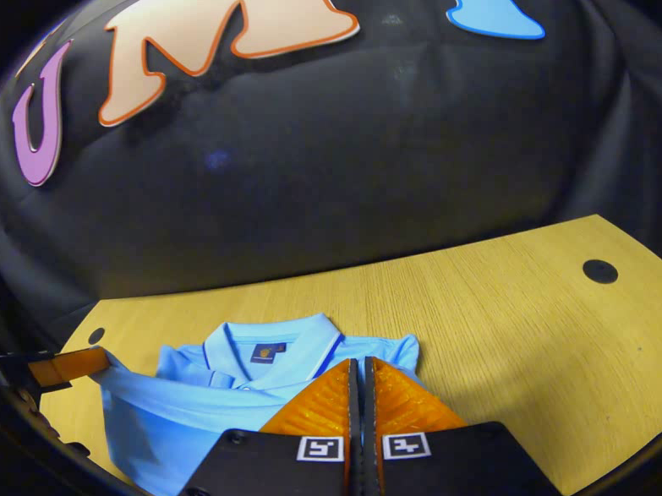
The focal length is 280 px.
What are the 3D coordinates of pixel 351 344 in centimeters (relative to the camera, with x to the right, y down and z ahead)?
(1.9, 11.2, 26.1)

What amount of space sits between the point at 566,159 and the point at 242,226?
51.1 cm

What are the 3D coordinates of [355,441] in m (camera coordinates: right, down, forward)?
(0.006, 0.074, 0.069)

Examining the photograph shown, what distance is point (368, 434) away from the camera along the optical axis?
7.1cm

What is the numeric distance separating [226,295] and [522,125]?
20.42 inches

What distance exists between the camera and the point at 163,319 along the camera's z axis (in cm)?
37.2

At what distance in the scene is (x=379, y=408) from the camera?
8.9 cm

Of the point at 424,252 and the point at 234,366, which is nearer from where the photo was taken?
the point at 234,366

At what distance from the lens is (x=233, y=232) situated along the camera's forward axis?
352 mm

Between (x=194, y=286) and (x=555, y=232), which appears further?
(x=194, y=286)

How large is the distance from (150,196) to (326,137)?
0.26m

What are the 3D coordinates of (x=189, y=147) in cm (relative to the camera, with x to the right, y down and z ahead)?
(-17.8, -13.8, 28.0)

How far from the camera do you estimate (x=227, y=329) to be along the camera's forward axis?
311 millimetres

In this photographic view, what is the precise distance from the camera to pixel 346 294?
0.34 m

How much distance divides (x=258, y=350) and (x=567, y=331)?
1.093 ft

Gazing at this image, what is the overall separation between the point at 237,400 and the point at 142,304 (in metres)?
0.36

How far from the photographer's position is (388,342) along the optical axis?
0.25 metres

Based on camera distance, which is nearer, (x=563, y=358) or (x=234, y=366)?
(x=563, y=358)

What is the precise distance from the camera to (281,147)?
28.7cm

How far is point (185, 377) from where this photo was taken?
0.25m

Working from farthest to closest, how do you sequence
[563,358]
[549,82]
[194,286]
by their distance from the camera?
[194,286] > [549,82] > [563,358]

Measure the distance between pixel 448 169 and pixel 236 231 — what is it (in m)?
0.29

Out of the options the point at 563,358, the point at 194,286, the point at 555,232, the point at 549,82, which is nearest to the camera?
the point at 563,358
